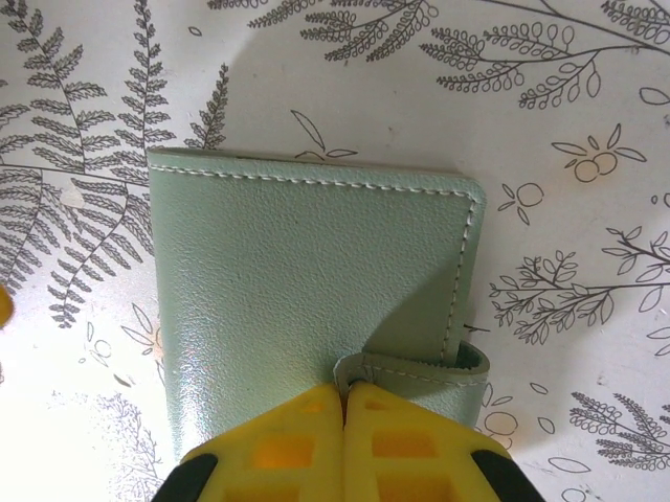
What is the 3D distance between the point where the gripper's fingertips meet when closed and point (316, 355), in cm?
1.3

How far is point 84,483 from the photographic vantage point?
146mm

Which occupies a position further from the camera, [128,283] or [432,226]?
[128,283]

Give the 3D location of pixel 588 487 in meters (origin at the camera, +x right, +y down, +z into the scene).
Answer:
(0.072, 0.068, 0.115)

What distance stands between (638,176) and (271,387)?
9.7 cm

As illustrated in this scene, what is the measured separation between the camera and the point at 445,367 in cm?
9.2

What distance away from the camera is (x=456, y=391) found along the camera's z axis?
92 millimetres

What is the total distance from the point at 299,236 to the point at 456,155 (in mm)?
41

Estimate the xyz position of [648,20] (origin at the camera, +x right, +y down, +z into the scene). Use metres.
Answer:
(0.062, -0.046, 0.081)

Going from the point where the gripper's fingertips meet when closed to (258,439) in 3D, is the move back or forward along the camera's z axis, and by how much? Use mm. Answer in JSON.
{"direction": "back", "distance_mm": 24}

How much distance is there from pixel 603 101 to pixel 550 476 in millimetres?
101

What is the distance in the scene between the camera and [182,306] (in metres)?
0.097

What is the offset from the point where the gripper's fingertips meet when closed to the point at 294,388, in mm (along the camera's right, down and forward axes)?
(-12, -2, 5)

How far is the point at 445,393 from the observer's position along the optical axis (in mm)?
92

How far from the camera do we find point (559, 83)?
0.087 meters

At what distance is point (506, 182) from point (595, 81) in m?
0.027

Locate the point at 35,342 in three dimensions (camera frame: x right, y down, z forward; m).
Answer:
(-0.097, 0.030, 0.130)

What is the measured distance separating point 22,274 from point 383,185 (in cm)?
11.4

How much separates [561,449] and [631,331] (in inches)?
1.55

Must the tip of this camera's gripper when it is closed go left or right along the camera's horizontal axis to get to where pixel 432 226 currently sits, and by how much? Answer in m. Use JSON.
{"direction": "right", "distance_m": 0.018}

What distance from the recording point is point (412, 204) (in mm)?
83

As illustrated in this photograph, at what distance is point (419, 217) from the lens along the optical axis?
0.083 metres

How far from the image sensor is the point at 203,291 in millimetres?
94

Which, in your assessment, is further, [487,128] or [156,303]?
[156,303]
